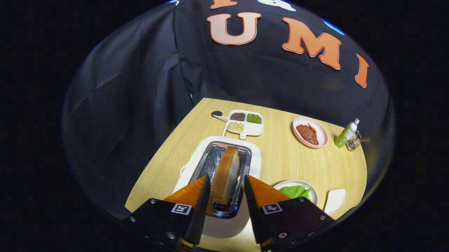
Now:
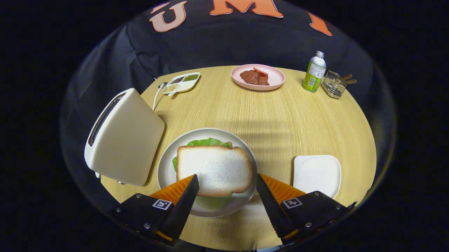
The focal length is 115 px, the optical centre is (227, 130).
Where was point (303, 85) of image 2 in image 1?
[335, 141]
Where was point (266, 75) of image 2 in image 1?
[315, 132]
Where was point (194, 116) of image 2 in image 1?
[273, 166]
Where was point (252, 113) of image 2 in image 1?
[310, 167]
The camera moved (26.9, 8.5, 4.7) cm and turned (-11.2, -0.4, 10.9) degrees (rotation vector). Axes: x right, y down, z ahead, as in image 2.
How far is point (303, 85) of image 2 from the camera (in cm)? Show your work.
Same point in image 1: (335, 141)
Lens distortion: too large to triangulate
Depth by eye: about 34.6 cm
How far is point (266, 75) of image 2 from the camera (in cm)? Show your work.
Same point in image 1: (315, 132)
Lens distortion: too large to triangulate
Depth by eye: about 38.1 cm
